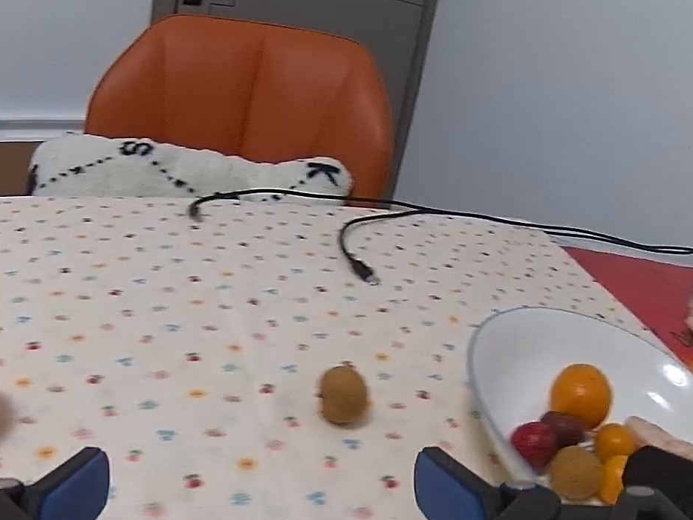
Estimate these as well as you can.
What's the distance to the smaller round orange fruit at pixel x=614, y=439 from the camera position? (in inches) approx. 9.8 in
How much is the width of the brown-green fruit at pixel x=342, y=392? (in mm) approx. 24 mm
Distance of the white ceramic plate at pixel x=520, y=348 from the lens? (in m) approx. 0.308 m
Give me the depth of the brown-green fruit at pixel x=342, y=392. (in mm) approx. 260 mm
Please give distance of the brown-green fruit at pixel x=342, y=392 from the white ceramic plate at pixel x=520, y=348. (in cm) approx. 12.7 cm
